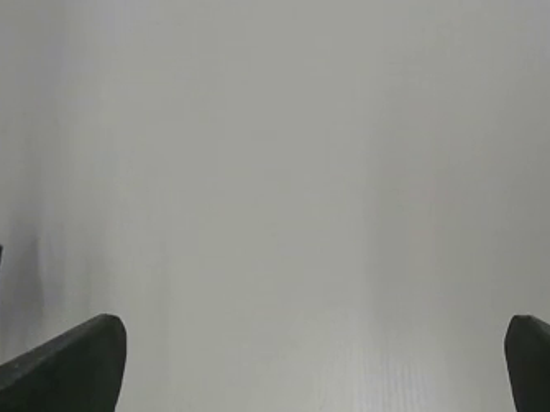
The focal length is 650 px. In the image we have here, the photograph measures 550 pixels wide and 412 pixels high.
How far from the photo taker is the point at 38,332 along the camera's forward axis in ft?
2.008

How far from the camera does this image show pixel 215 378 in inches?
18.06

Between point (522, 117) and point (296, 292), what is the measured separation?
7.14 inches

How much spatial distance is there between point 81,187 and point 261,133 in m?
0.217

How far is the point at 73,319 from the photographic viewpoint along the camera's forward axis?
58.0 cm

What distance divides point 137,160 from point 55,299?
0.157 metres

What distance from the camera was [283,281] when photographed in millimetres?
436

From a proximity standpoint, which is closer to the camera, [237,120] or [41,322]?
[237,120]

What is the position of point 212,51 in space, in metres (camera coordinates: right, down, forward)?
(-0.048, -0.122, 0.522)

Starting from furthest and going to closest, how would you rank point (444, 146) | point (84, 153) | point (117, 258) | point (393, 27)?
point (84, 153) → point (117, 258) → point (393, 27) → point (444, 146)

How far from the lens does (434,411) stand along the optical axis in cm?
35.2

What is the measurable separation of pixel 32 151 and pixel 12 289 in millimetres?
139

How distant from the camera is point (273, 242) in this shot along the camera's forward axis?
0.448 m

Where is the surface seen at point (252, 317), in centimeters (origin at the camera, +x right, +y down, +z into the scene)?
(-1.5, 7.8, 44.7)

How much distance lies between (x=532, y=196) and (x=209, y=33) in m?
0.301

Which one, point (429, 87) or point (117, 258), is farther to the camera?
point (117, 258)

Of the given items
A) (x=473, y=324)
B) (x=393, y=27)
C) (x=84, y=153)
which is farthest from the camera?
(x=84, y=153)

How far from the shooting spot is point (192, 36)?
541 millimetres

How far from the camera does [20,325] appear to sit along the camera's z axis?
2.080 feet

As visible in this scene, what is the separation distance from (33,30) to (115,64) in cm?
16.5

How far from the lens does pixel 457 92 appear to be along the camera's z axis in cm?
37.8

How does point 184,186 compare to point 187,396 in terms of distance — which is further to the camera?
point 184,186

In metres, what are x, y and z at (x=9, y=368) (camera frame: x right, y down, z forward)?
(-0.044, 0.027, 0.109)
